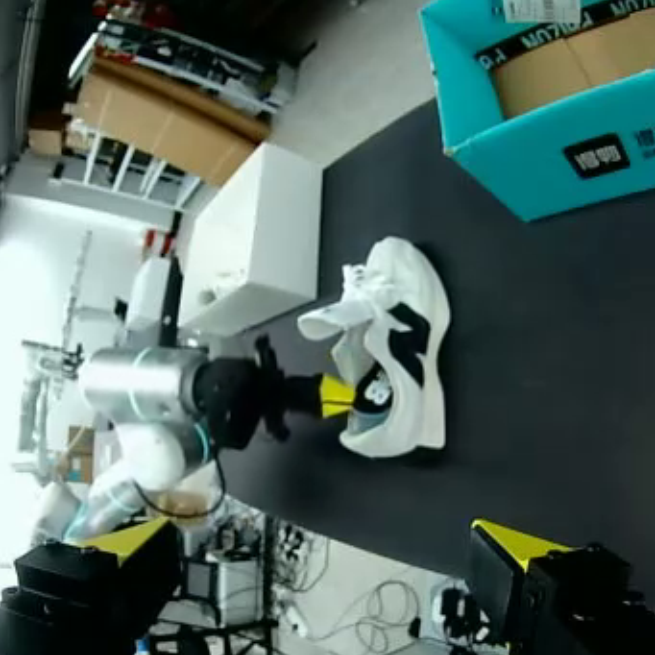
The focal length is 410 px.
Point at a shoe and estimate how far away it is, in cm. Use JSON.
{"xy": [388, 315], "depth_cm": 46.7}
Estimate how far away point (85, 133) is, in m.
3.28
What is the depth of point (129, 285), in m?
4.87
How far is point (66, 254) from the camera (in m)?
4.27
